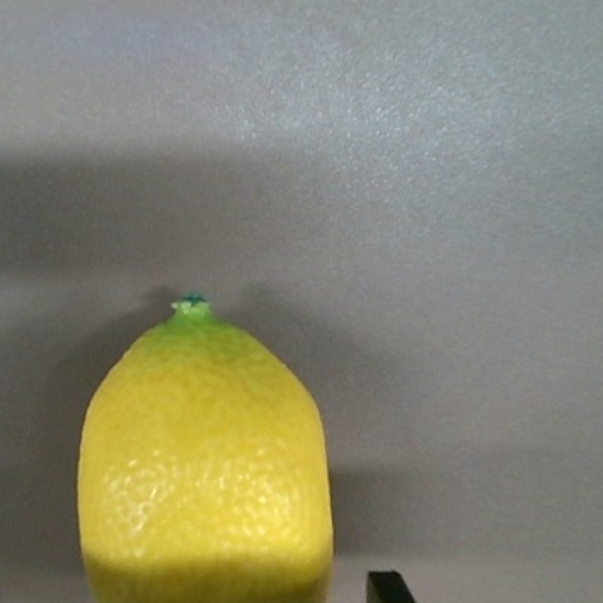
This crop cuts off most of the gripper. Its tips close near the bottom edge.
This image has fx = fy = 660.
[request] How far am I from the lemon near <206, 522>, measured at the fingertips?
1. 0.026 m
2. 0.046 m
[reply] 2. 0.046 m
